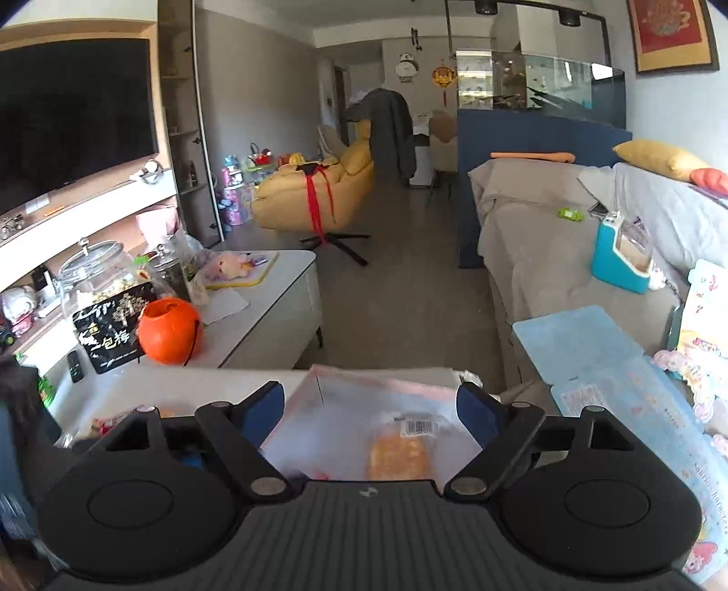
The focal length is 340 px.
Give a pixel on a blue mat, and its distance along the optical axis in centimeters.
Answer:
[578, 341], 56.5 centimeters

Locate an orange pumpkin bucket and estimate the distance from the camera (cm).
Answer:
(169, 329), 60.3 cm

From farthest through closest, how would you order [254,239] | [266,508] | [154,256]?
[254,239] > [154,256] > [266,508]

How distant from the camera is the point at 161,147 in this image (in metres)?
1.926

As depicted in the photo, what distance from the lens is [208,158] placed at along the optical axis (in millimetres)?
2422

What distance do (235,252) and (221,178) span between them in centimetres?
234.1

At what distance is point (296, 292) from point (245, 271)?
18.1cm

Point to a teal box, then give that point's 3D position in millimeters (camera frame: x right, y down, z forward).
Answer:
(618, 257), at (611, -122, 666)

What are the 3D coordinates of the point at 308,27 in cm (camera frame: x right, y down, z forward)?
(-92.0, -419.6, 376.2)

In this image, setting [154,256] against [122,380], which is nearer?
[122,380]

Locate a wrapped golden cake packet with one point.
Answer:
[401,449]

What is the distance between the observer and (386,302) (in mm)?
1649

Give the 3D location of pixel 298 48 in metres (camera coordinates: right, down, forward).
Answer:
(-0.994, -3.581, 3.634)

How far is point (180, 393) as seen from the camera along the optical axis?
0.414 m

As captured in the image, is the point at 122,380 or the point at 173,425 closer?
the point at 173,425

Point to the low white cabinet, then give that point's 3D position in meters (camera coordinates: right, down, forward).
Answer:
(272, 309), at (-0.256, 0.009, 0.871)

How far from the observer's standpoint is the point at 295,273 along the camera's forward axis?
40.64 inches

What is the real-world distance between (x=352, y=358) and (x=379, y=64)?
5.299 metres

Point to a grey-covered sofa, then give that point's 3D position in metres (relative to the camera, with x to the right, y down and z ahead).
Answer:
(546, 254), at (0.527, -0.156, 0.910)

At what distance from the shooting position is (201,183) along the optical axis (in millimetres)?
2480

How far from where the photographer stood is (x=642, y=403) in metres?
0.392

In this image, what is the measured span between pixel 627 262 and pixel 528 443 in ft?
2.787

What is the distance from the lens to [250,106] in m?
3.016
